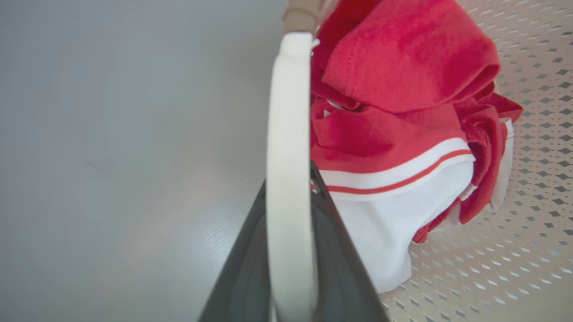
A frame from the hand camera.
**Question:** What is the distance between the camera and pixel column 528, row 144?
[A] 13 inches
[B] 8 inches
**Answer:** B

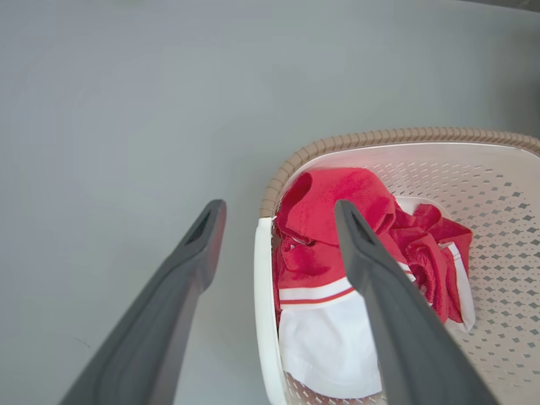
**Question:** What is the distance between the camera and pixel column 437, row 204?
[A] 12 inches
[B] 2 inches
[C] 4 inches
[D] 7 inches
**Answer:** A

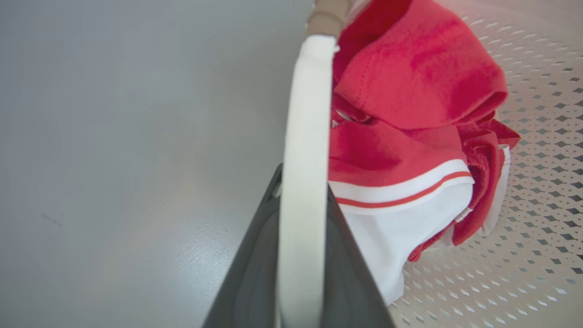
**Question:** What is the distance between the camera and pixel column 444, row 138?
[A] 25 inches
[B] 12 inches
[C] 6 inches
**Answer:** C

